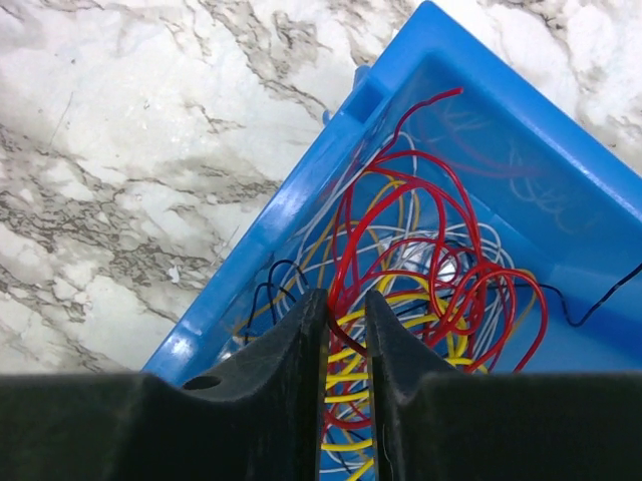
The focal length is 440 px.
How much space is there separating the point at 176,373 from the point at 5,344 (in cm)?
17.7

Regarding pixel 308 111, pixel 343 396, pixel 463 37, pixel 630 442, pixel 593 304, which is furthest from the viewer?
pixel 308 111

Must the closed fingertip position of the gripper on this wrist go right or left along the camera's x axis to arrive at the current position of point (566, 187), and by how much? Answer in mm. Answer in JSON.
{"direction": "right", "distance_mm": 77}

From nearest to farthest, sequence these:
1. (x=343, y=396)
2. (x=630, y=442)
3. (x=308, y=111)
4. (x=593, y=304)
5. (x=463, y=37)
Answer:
(x=630, y=442) < (x=463, y=37) < (x=593, y=304) < (x=343, y=396) < (x=308, y=111)

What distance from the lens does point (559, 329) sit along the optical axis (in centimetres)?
20.2

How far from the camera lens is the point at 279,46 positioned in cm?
24.0

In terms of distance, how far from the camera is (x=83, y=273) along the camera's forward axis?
25.2 cm

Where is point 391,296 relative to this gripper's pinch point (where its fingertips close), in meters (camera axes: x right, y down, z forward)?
(0.027, 0.008, 0.067)

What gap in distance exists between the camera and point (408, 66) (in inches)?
5.16

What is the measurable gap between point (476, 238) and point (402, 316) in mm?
56

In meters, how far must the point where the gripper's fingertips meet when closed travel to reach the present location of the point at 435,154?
0.11

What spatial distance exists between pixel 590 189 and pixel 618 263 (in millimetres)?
50

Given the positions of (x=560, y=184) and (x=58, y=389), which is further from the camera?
(x=560, y=184)

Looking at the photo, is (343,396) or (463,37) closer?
(463,37)

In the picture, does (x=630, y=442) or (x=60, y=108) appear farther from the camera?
(x=60, y=108)

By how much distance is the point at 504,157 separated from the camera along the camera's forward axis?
0.533 feet

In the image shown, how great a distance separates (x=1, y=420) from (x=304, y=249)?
201 mm

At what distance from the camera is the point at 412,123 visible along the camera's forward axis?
20.3 cm

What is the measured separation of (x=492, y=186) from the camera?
0.20 metres

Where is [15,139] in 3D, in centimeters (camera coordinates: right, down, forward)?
(-16.4, -5.4, 24.9)

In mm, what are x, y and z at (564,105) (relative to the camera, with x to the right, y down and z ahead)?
(139, -77, 236)

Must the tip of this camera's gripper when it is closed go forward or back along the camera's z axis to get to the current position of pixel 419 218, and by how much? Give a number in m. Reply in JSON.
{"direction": "forward", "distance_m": 0.083}

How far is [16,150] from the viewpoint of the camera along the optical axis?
24.9cm

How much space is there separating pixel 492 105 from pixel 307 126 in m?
0.13

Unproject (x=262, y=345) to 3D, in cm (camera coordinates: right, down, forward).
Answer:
(-1.2, 2.3, 9.5)

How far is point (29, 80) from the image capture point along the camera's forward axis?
9.68 inches

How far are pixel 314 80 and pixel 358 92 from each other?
11.6cm
